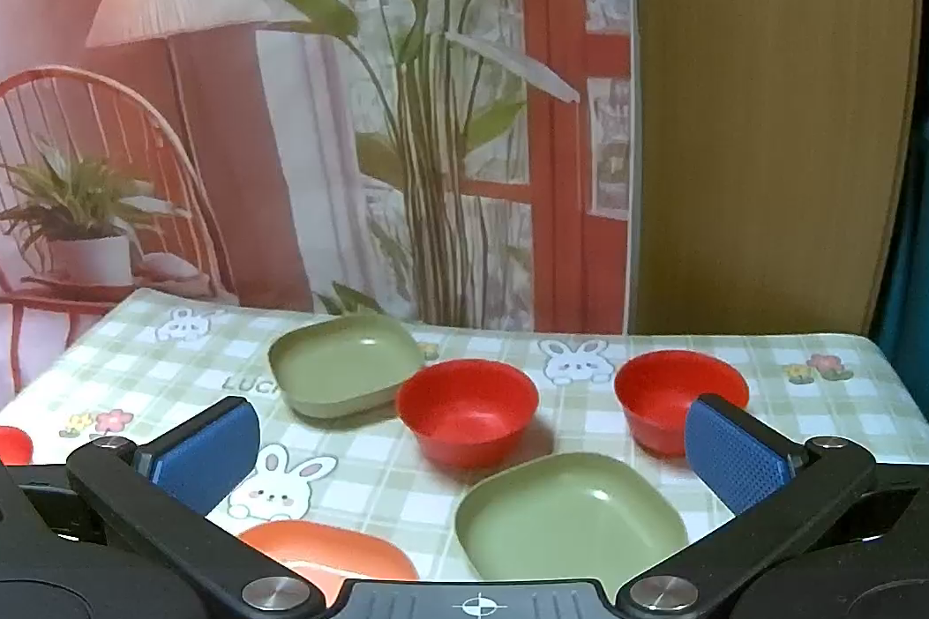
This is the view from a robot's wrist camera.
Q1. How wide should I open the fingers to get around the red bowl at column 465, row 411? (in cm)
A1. 11.5 centimeters.

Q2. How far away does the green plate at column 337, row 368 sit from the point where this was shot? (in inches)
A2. 26.6 inches.

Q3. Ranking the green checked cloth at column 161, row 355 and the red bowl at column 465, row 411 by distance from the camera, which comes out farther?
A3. The green checked cloth.

